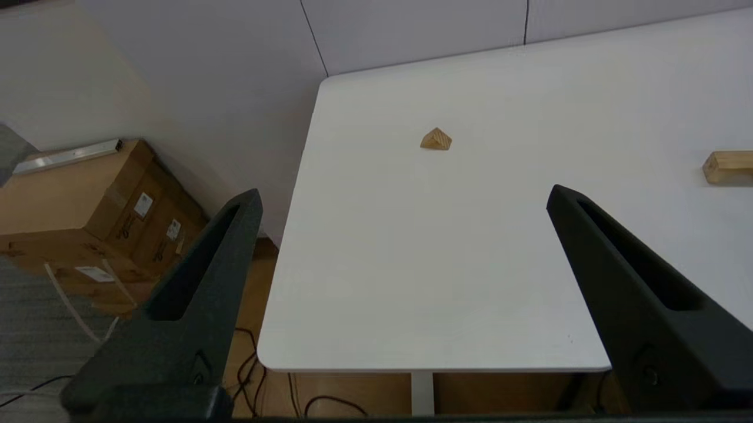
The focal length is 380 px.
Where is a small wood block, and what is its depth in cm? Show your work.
Position in the image: (727, 165)
Endpoints: (727, 151), (727, 181)
Size in the image = 181 - 151 = 30 px
Actual size ≈ 3.6 cm
Distance = focal length × actual size / size in the image = 380 × 3.6 / 30 = 45.6 cm
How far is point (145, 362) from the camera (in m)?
0.07
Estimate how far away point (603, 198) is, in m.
0.49
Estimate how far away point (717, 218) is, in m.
0.45
